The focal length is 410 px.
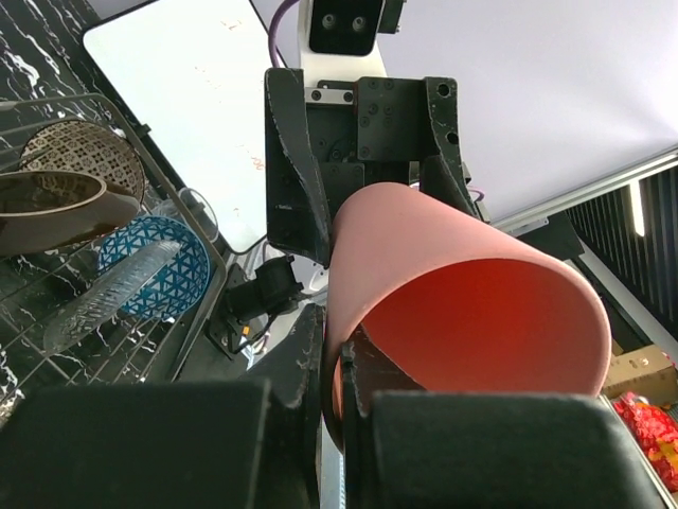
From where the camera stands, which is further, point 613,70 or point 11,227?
point 613,70

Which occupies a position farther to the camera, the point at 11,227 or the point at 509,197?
the point at 509,197

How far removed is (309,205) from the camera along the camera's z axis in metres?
0.201

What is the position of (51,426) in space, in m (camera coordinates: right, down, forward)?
(-0.022, 0.013, 0.032)

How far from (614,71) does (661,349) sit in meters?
2.747

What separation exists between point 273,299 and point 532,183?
650 mm

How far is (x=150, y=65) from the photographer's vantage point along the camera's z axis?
64.7 cm

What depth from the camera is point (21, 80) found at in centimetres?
49.4

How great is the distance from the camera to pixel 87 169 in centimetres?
40.6

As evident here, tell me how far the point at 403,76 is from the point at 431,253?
0.791m

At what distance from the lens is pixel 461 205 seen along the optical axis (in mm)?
206

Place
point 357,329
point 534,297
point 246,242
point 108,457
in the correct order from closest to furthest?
point 108,457 < point 357,329 < point 534,297 < point 246,242

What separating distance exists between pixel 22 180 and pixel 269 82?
29.2 cm

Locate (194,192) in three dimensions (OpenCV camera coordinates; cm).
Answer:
(-24.8, -11.2, 69.9)

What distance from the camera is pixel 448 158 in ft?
0.752

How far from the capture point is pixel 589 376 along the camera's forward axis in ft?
0.414

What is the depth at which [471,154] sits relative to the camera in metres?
0.894
